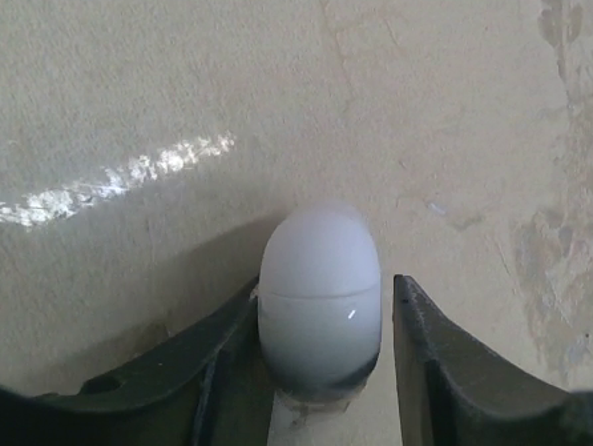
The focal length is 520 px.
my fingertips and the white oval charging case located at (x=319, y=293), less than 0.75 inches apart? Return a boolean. false
